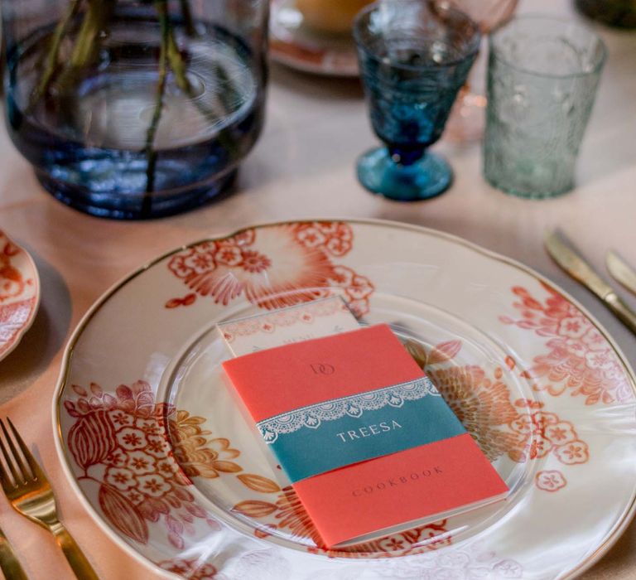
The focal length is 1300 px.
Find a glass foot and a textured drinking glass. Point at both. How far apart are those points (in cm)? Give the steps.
Glass foot: pixel (404, 176), depth ≈ 87.9 cm
Textured drinking glass: pixel (538, 103), depth ≈ 84.5 cm
Gap across the image ≈ 9.5 cm
Depth gap = 87.9 - 84.5 = 3.4 cm
Straight-line distance = sqrt(gap across the image^2 + depth gap^2) = sqrt(9.5^2 + 3.4^2) = 10.1 cm
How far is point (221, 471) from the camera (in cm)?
66.5
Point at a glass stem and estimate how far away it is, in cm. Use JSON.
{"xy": [406, 154], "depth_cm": 86.3}
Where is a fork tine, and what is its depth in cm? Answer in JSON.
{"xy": [26, 453], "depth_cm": 67.0}
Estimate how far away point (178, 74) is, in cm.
81.8
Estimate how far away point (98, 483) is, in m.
0.641
